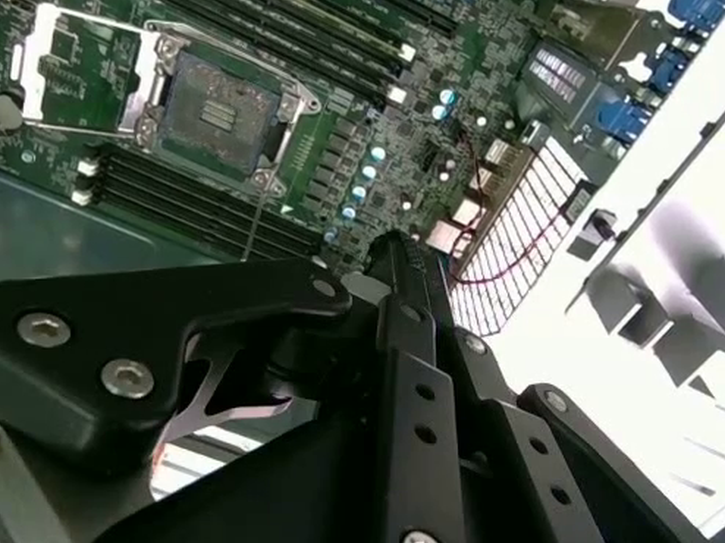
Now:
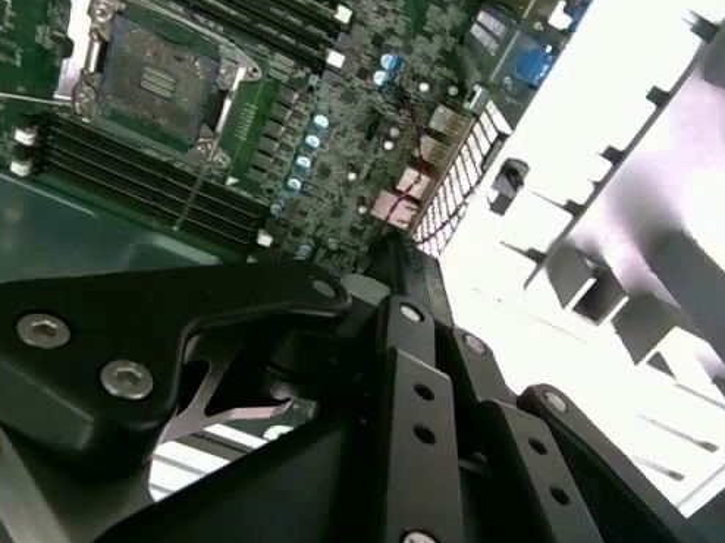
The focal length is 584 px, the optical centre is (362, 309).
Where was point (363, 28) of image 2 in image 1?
[422, 64]
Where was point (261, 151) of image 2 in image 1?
[317, 181]
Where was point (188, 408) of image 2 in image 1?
on the gripper
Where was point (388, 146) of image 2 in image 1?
[443, 177]
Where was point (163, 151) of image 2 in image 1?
[221, 181]
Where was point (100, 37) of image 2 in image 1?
[165, 72]
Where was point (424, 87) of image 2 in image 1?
[482, 121]
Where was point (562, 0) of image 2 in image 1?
[642, 53]
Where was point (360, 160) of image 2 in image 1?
[413, 190]
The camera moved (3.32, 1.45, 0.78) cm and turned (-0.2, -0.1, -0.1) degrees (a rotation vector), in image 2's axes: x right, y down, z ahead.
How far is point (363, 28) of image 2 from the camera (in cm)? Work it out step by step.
Match in image 1: (422, 64)
Lens distortion: small
Without the rotation = (422, 64) rotated by (0.2, 0.1, 0.1) degrees = (424, 62)
Parallax in x = 424 - 363 = 61 px
Pixels from centre = 424 - 362 = 62 px
Depth = (focal length * move right - pixels from centre * move ahead) / parallax = (584 * 3.32 - 62 * 0.78) / 61 = (1938.88 - 48.36) / 61 = 1890.52 / 61 = 31.0 cm
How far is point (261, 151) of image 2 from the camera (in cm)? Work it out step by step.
Match in image 1: (317, 181)
Lens distortion: small
Without the rotation = (317, 181) rotated by (0.2, 0.1, 0.1) degrees = (318, 179)
Parallax in x = 318 - 261 = 57 px
Pixels from centre = 318 - 362 = -44 px
Depth = (focal length * move right - pixels from centre * move ahead) / parallax = (584 * 3.32 - (-44) * 0.78) / 57 = (1938.88 - (-34.32)) / 57 = 1973.2 / 57 = 34.6 cm
